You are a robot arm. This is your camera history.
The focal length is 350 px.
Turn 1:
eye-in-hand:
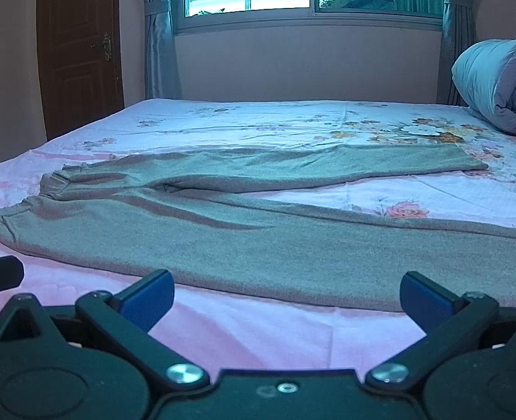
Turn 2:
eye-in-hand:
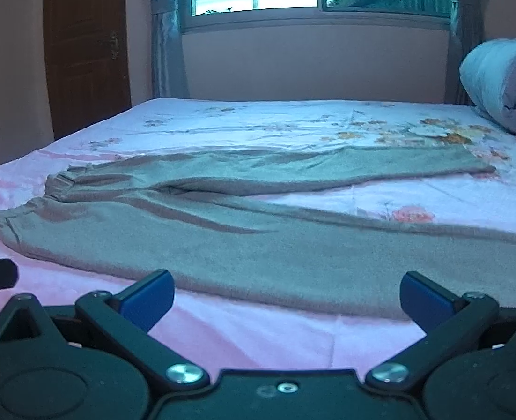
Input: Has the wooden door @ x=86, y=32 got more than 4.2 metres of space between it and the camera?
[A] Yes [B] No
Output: B
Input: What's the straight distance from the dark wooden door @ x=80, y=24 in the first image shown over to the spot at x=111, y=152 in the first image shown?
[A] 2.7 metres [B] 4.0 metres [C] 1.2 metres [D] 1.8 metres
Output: D
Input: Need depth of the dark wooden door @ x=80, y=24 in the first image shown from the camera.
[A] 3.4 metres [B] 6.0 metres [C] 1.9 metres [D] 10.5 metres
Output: C
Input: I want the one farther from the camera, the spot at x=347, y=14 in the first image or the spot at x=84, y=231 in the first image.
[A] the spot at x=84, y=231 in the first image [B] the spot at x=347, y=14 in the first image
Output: B
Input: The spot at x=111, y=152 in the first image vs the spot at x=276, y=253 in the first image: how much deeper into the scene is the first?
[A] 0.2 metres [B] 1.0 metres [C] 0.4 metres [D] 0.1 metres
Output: C
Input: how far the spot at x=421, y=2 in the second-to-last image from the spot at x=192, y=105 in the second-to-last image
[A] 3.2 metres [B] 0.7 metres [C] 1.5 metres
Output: C
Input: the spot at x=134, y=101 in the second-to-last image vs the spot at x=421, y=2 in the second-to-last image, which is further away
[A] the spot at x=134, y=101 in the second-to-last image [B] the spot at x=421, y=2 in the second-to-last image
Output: A
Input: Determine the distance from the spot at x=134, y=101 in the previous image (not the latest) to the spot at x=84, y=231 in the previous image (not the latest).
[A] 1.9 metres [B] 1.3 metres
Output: A
